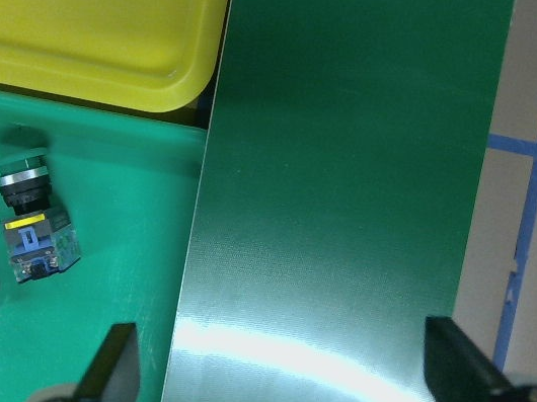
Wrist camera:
The separation between the fingertips and the yellow tray at (91, 9) measures 9.6 inches.
The separation between the fingertips and the green tray at (125, 171) measures 7.3 inches.
